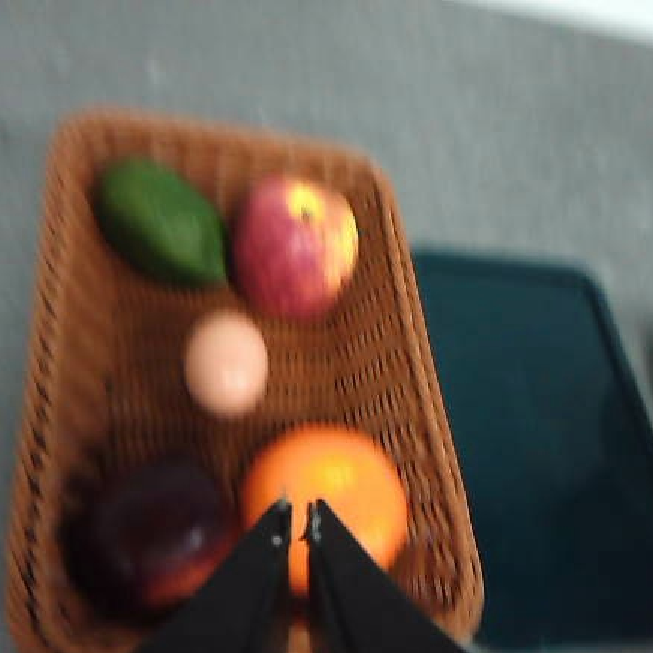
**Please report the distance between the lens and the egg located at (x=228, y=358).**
~34.0 cm

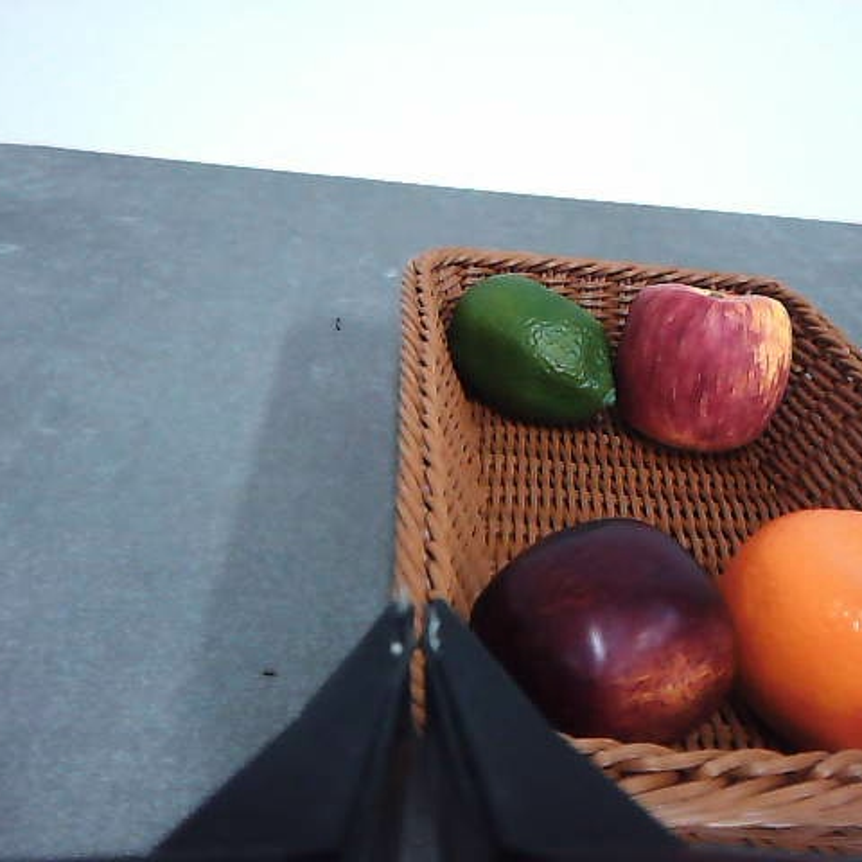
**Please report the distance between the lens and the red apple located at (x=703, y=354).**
~32.8 cm

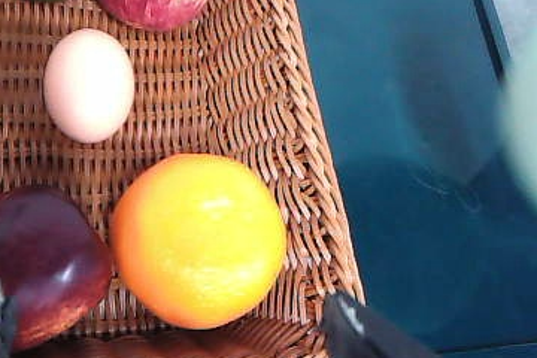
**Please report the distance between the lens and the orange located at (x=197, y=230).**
~27.8 cm

